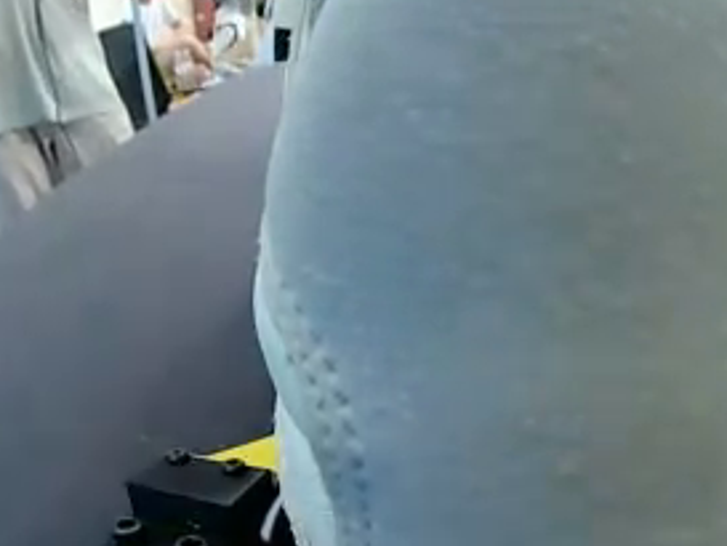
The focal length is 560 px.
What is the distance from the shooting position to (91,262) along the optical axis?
301mm

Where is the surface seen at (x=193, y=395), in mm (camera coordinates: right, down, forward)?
(-61, 42, 186)

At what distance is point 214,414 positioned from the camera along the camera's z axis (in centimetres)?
17.6

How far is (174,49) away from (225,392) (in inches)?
133.59

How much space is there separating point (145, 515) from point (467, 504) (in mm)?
61

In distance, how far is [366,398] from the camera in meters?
0.051

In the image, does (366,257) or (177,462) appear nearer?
(366,257)

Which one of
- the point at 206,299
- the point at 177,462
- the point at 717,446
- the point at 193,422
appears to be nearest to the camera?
the point at 717,446

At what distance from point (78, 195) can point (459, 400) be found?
0.459 m

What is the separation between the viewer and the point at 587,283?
4.2cm

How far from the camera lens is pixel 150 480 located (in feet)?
0.274

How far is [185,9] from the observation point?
152.82 inches

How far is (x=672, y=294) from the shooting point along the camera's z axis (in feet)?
0.130

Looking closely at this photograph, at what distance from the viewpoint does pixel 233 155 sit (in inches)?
17.22

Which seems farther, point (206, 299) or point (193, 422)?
point (206, 299)

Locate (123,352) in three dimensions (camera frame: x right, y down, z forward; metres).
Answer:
(-0.101, 0.033, 0.215)

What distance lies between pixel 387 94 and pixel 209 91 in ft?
2.528

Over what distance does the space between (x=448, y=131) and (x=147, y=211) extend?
1.144 feet

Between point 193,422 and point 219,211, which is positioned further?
point 219,211

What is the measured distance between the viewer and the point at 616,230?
0.040 metres

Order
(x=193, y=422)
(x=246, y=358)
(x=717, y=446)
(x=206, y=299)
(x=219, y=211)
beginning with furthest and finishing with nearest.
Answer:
(x=219, y=211) > (x=206, y=299) > (x=246, y=358) > (x=193, y=422) > (x=717, y=446)

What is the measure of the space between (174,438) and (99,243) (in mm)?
197

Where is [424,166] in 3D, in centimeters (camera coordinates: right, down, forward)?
(0.5, -0.9, 4.6)
